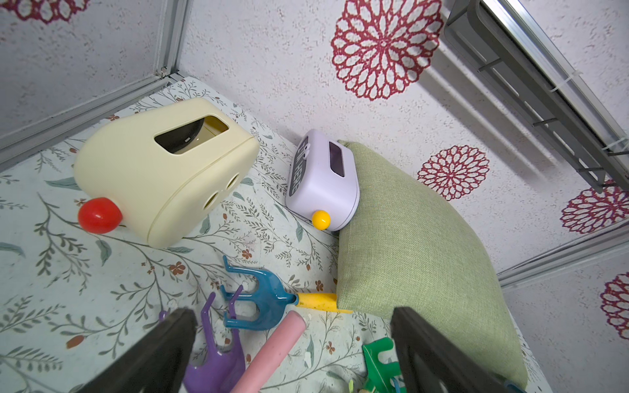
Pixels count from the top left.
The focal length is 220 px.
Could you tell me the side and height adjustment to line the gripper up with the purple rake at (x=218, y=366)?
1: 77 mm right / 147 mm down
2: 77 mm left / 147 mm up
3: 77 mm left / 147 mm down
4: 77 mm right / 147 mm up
3
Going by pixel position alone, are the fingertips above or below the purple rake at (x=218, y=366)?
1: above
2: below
1
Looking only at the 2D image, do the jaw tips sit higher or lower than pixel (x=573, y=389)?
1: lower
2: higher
2
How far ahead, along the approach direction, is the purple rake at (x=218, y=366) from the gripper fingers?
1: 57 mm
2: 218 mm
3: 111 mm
1
